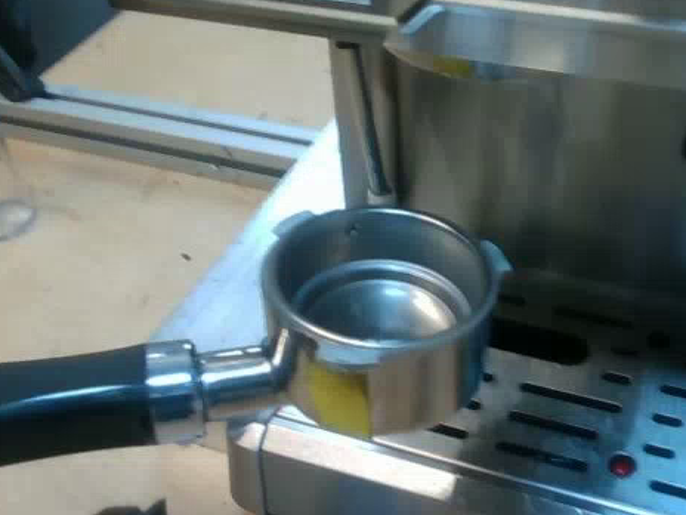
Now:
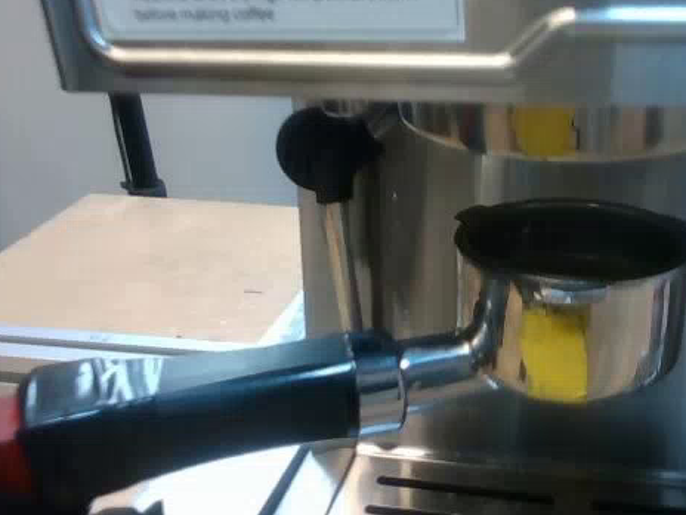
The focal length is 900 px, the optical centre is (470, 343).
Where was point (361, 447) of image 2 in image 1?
hidden
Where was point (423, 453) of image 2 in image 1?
hidden
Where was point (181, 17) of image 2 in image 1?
out of view
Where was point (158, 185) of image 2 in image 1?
out of view
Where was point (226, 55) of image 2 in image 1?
out of view
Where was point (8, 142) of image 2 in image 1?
out of view
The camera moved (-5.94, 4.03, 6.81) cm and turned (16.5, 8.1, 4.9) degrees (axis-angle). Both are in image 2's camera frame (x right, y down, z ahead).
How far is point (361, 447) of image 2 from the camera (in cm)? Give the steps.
In image 1: hidden, so can't triangulate
Estimated depth ~ 35.2 cm
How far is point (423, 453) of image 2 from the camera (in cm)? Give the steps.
In image 1: hidden, so can't triangulate
Estimated depth ~ 34.6 cm
